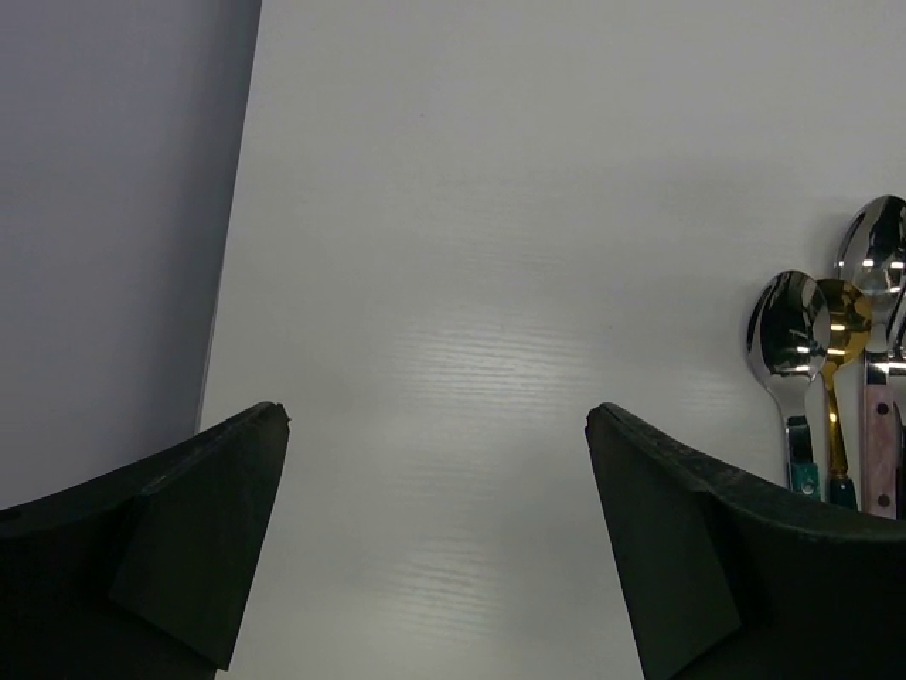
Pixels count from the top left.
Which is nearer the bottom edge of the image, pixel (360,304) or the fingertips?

The fingertips are closer to the bottom edge than pixel (360,304).

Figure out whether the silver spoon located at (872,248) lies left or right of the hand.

Easy: right.

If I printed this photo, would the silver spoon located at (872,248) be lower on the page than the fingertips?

No.

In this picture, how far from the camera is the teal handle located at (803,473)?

It's about 27.3 centimetres away.

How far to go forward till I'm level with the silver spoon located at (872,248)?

I'd say 12.5 centimetres.

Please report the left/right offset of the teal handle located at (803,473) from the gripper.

Roughly 17.8 centimetres right for the teal handle located at (803,473).

